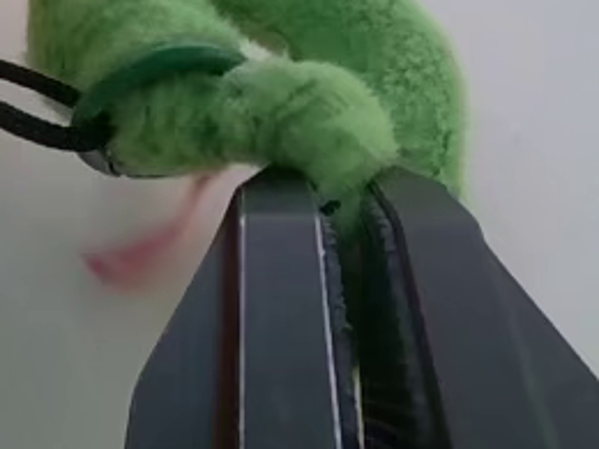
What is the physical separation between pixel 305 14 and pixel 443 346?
6.3cm

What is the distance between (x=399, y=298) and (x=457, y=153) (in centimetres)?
4.5

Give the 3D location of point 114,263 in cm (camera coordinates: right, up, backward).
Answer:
(-2.6, -0.5, -12.5)

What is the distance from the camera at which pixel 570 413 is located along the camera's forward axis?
0.066 metres

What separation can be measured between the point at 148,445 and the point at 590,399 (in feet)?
0.104

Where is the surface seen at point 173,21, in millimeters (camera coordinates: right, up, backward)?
(-15, 24, -104)

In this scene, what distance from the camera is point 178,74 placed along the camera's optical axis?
0.101m

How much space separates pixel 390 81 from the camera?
11.2 centimetres

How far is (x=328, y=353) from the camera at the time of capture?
0.067 meters

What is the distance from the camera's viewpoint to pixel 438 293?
0.072 metres

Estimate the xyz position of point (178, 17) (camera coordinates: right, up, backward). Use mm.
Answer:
(-14, 24, -105)

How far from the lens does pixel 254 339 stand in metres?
0.068

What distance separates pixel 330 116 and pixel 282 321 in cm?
3.2

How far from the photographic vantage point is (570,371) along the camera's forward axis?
0.226 feet

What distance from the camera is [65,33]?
109mm

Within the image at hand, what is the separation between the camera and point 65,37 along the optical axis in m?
0.109
